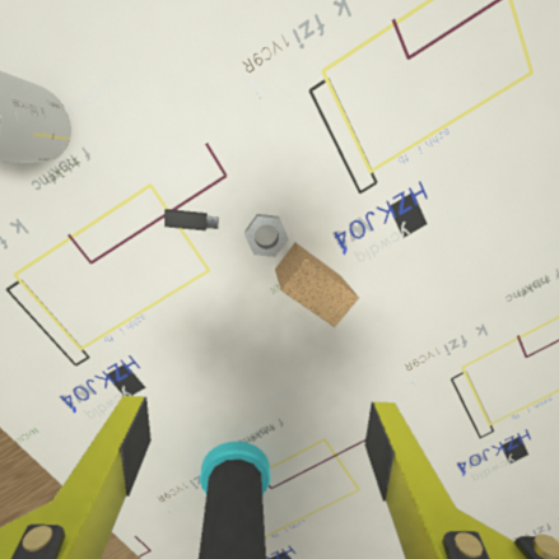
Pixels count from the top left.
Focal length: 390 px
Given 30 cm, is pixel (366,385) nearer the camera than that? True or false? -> false
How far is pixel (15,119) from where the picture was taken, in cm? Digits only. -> 28.0
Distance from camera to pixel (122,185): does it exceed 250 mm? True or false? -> true
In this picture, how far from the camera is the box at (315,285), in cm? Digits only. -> 35.5
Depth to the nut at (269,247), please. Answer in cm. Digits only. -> 40.6
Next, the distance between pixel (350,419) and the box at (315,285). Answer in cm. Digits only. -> 22.7
